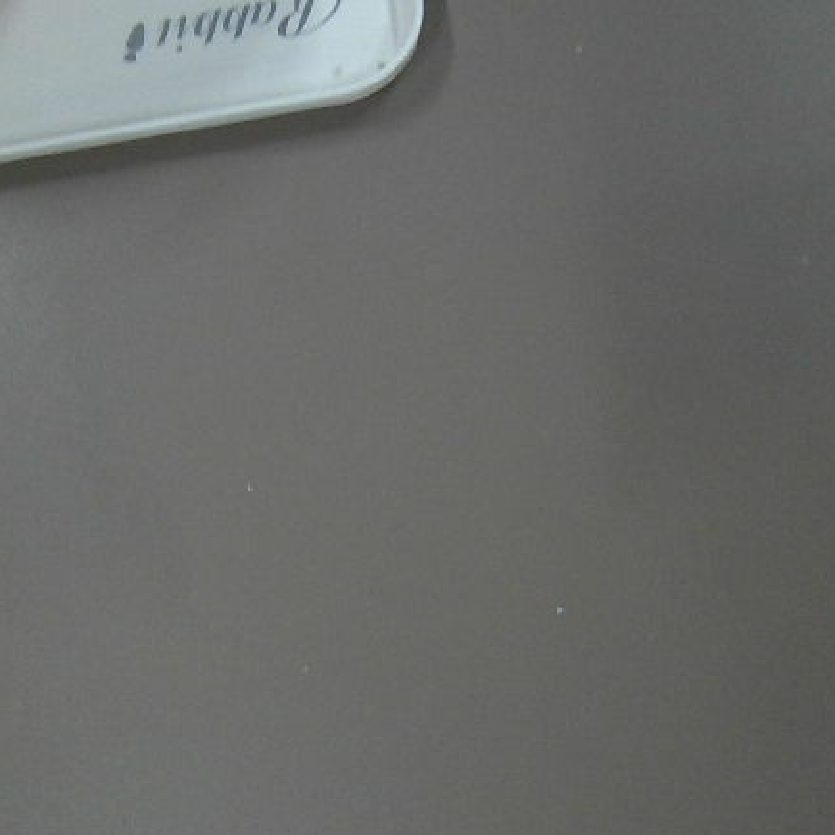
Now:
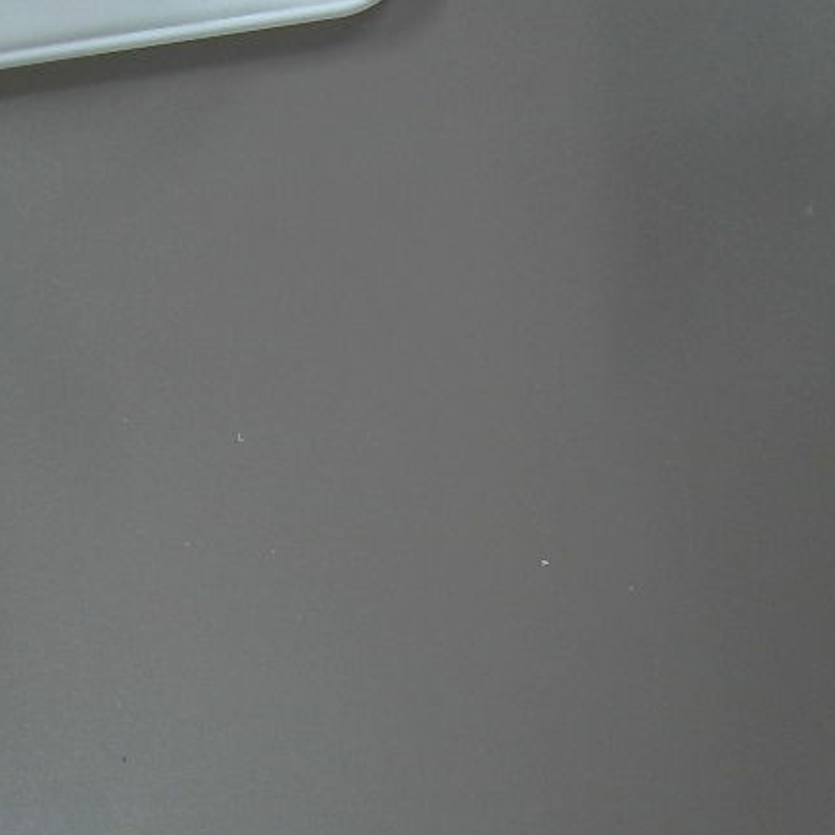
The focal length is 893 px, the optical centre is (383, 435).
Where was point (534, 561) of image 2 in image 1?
[559, 532]
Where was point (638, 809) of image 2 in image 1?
[677, 800]
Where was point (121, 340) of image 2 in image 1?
[142, 314]
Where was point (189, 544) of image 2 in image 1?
[204, 516]
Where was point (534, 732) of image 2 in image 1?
[563, 715]
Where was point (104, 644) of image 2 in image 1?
[116, 620]
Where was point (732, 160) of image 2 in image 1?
[749, 126]
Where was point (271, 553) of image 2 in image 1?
[287, 526]
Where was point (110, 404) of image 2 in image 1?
[129, 376]
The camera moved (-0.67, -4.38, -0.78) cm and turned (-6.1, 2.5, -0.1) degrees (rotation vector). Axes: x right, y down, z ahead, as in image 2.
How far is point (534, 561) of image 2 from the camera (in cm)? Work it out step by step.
In image 1: (559, 532)
Lens distortion: small
Without the rotation = (559, 532) rotated by (6.1, -2.5, 0.1) degrees = (518, 436)
Disparity in y = 436 - 561 = -125 px
Pixels from centre = 436 - 435 = 1 px
Depth = (focal length · move down - pixels from centre · move ahead) / disparity = (893 · (-4.38) - 1 · (-0.78)) / (-125) = (-3911.34 - (-0.78)) / (-125) = -3910.56 / (-125) = 31.3 cm
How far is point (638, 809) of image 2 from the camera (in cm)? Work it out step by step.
In image 1: (677, 800)
Lens distortion: small
Without the rotation = (677, 800) rotated by (6.1, -2.5, 0.1) degrees = (624, 690)
Disparity in y = 690 - 809 = -119 px
Pixels from centre = 690 - 435 = 255 px
Depth = (focal length · move down - pixels from centre · move ahead) / disparity = (893 · (-4.38) - 255 · (-0.78)) / (-119) = (-3911.34 - (-198.9)) / (-119) = -3712.44 / (-119) = 31.2 cm
